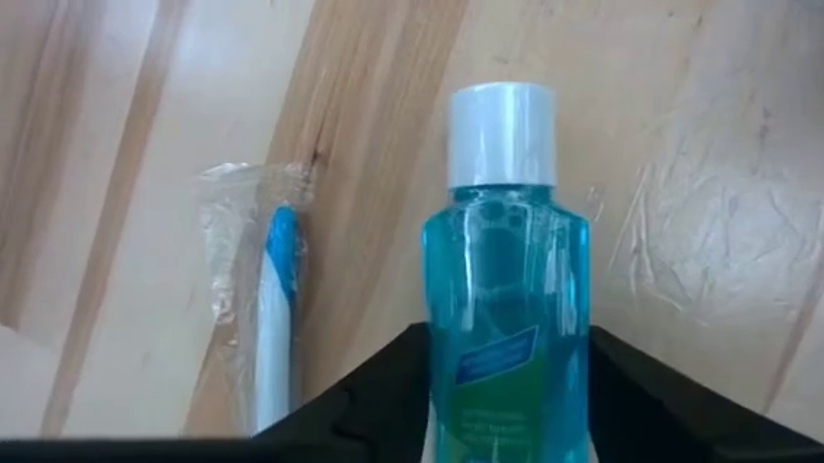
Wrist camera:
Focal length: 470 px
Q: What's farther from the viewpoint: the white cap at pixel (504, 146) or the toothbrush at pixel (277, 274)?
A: The toothbrush is more distant.
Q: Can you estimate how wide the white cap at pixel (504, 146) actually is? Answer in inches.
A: Somewhere near 0.8 inches.
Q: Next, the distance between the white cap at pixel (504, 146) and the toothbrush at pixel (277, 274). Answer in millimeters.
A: Roughly 59 millimeters in a straight line.
